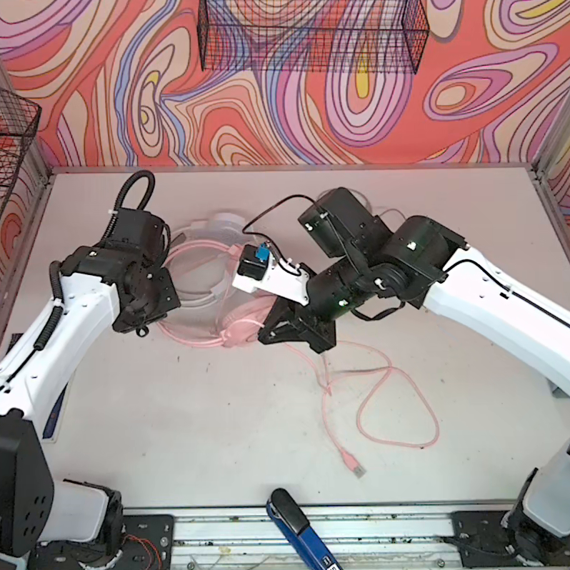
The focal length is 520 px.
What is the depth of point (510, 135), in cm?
123.9
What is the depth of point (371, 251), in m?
0.56
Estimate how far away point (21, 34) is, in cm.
101.6
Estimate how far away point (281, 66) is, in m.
1.10
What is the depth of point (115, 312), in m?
0.59
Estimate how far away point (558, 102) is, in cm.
116.9
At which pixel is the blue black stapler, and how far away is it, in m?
(324, 563), 0.694 m
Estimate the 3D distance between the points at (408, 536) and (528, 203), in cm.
76.0
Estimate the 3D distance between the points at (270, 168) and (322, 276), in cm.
70.7
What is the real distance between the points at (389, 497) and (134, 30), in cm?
93.9
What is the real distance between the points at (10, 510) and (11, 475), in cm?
3.0
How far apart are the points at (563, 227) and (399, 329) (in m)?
0.52
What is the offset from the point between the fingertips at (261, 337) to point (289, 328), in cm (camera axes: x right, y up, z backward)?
3.6, 1.4, 1.1
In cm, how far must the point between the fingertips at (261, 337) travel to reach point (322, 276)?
13.7
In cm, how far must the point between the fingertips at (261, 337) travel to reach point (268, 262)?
13.8
